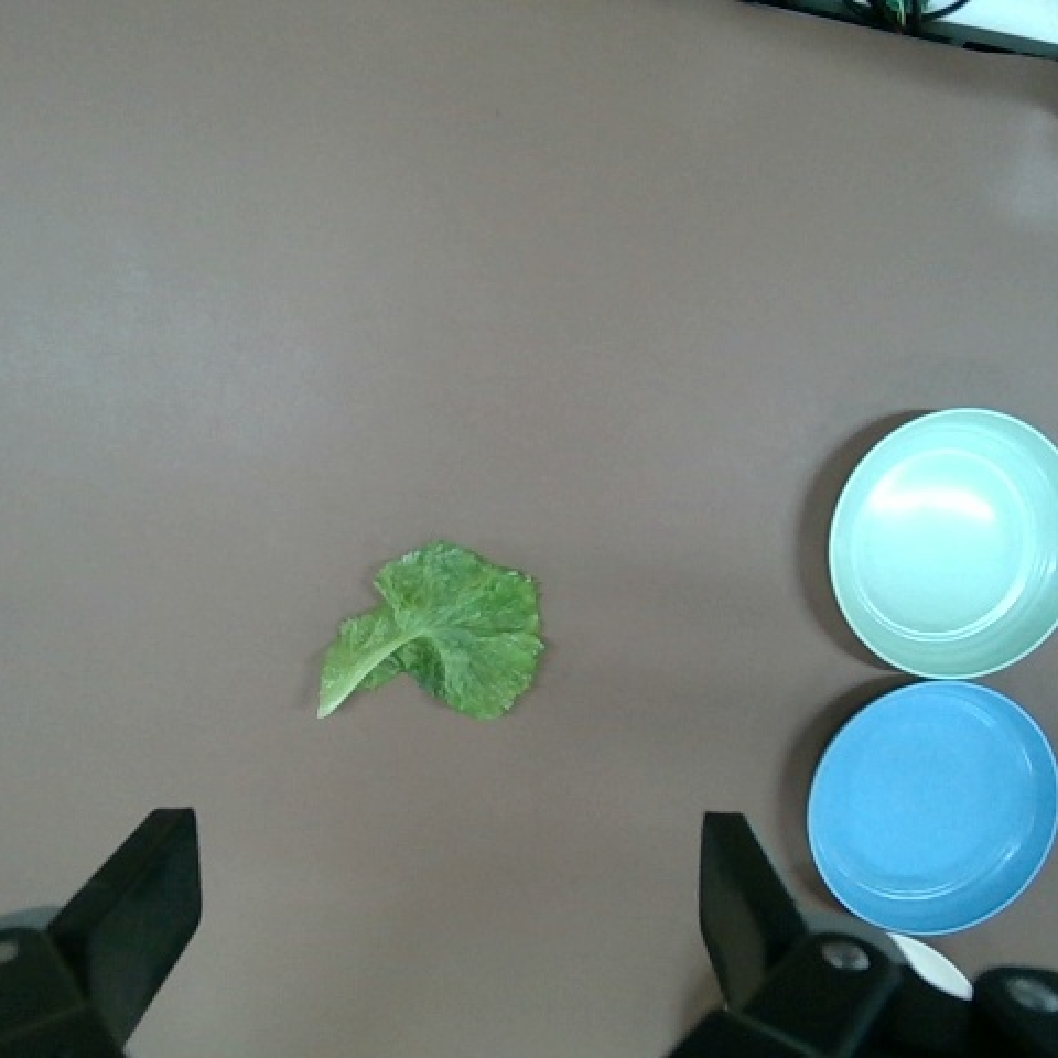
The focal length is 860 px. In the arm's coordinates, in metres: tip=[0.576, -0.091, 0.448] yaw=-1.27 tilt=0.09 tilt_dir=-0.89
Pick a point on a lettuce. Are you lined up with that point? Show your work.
Lettuce: at (455, 622)
Going straight down, the gripper lands at: (440, 591)
Gap right in the picture ≈ 0.010 m
Gap up in the picture ≈ -0.022 m
Picture right, in the arm's axes = (cos(yaw), sin(yaw)) = (cos(-1.27), sin(-1.27)) = (0.296, -0.955)
Picture up, in the arm's axes = (-sin(yaw), cos(yaw)) = (0.955, 0.296)
Move = gap right × picture right + gap up × picture up = 0.010 × (0.296, -0.955) + (-0.022) × (0.955, 0.296) = (-0.018, -0.016) m
New position = tip + move = (0.576, -0.091) + (-0.018, -0.016) = (0.558, -0.107) m
Distance to move = √((-0.018)² + (-0.016)²) = 0.024 m
Lined up (within 0.02 m)? 0.024 ≥ 0.02, so no
